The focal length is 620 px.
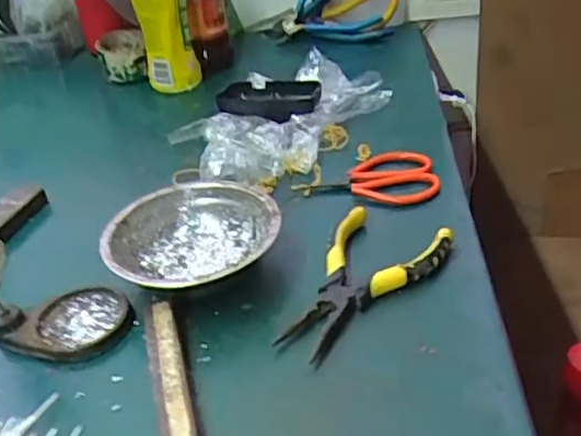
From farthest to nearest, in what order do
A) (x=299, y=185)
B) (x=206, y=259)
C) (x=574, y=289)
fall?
(x=574, y=289) > (x=299, y=185) > (x=206, y=259)

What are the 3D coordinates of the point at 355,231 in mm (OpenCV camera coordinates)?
(51, 11, 489)

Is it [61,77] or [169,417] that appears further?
[61,77]

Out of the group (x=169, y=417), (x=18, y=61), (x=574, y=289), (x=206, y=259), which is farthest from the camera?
(x=574, y=289)

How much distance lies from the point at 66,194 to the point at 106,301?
633mm

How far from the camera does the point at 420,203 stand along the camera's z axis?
0.495m

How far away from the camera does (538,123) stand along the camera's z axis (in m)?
0.896

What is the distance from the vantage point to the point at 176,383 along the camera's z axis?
36.3 centimetres

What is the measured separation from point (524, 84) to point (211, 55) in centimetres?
40.0

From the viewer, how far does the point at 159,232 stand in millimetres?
490

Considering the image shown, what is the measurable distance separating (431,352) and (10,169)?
2.662ft

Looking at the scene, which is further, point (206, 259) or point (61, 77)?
point (61, 77)

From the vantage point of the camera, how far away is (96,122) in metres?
0.879

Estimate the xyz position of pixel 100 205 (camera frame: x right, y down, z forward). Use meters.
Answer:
(-0.314, -0.021, 1.030)

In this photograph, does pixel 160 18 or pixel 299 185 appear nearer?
pixel 299 185

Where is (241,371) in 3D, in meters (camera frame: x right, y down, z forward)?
(-0.031, 0.096, 0.388)

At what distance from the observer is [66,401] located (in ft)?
1.258

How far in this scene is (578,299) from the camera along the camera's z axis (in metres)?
0.942

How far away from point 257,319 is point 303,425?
3.71 inches

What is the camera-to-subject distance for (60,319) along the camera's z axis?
0.435 metres

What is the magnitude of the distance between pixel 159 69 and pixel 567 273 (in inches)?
25.71

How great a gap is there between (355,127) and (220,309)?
240 millimetres

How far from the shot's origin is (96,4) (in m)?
0.811
